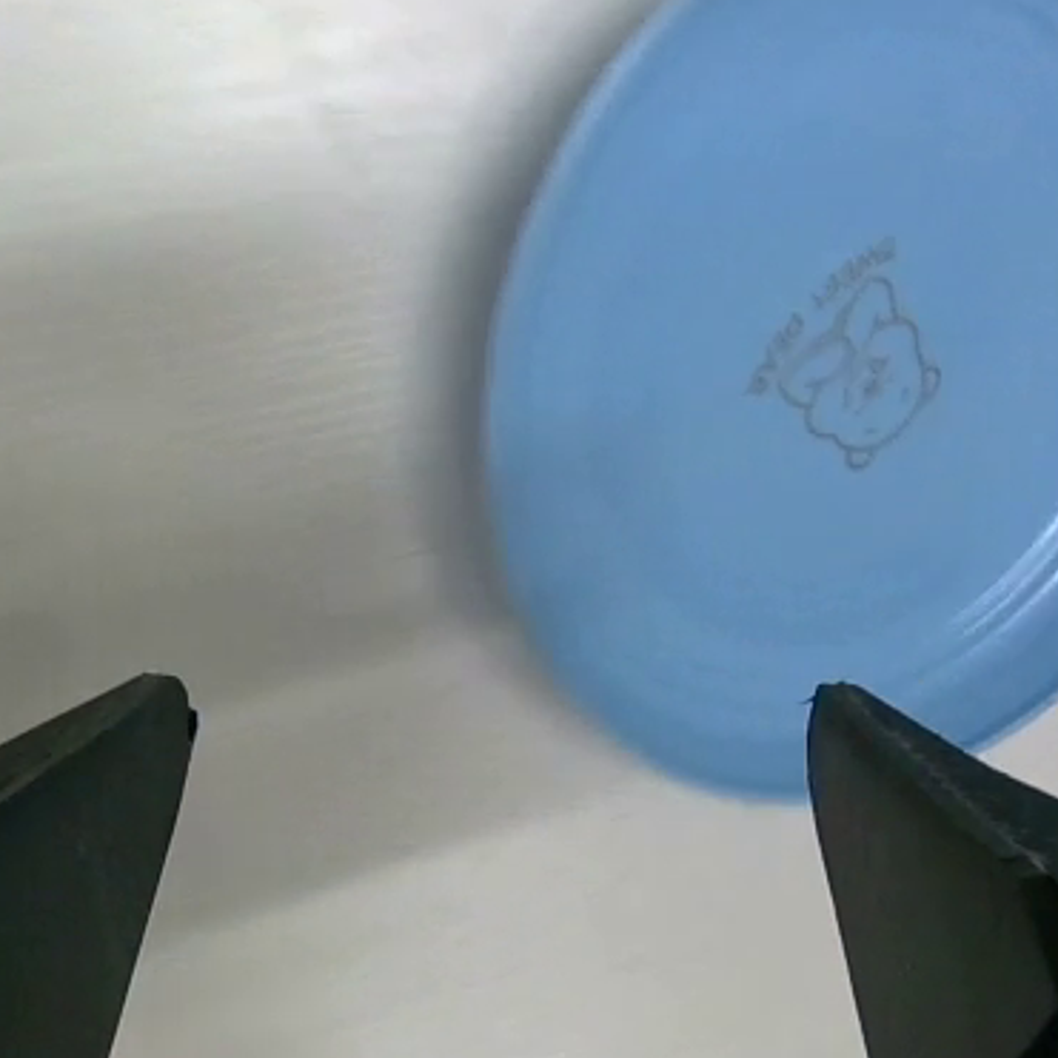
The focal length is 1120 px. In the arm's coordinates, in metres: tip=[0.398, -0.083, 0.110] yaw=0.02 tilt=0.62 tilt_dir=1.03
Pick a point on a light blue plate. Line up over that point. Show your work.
Light blue plate: at (891, 315)
Where the gripper would land: (355, 516)
Offset right in the image ≈ 0.122 m
Offset up in the image ≈ 0.035 m
Image right, in the arm's axes = (cos(yaw), sin(yaw)) = (cos(0.02), sin(0.02)) = (1.000, 0.020)
Image up, in the arm's axes = (-sin(yaw), cos(yaw)) = (-0.020, 1.000)
Move = offset right · image right + offset up · image up = 0.122 · (1.000, 0.020) + 0.035 · (-0.020, 1.000) = (0.121, 0.037) m
Target = tip + move = (0.398, -0.083) + (0.121, 0.037) = (0.519, -0.046) m
Distance to move = √(0.121² + 0.037²) = 0.127 m
Lined up already (within 0.02 m)? 0.127 ≥ 0.02, so no
